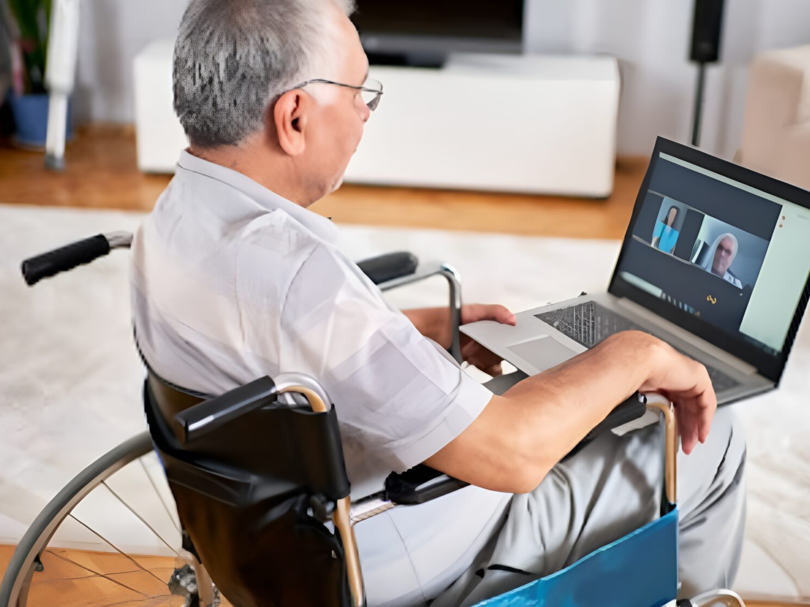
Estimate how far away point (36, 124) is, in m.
3.939
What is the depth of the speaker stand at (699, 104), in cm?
369.5
